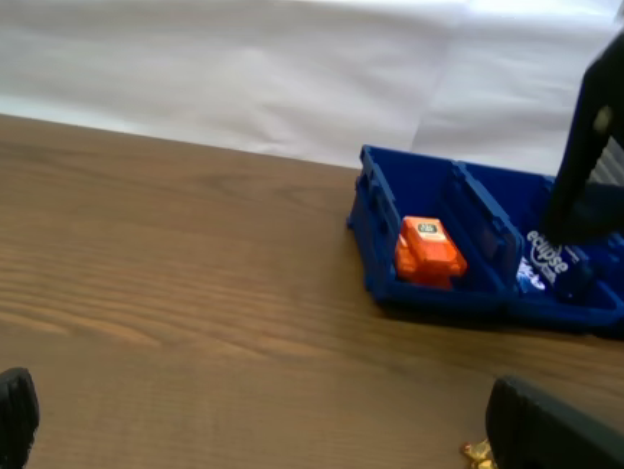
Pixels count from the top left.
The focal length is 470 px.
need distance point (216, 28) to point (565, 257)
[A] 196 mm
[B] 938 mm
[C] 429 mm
C
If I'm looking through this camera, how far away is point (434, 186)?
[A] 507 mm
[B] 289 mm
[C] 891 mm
A
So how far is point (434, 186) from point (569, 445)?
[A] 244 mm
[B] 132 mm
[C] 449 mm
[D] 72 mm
C
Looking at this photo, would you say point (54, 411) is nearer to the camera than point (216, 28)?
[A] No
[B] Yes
B
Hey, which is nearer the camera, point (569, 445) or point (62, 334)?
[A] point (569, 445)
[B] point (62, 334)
A
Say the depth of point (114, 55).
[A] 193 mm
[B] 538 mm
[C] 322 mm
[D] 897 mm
B
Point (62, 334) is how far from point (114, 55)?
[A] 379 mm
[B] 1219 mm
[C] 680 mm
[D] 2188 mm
A
